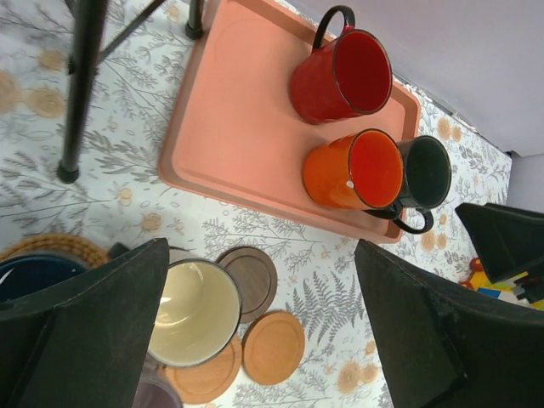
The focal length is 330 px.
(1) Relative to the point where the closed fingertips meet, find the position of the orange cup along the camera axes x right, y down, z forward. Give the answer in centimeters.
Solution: (8.4, -5.2, 19.7)
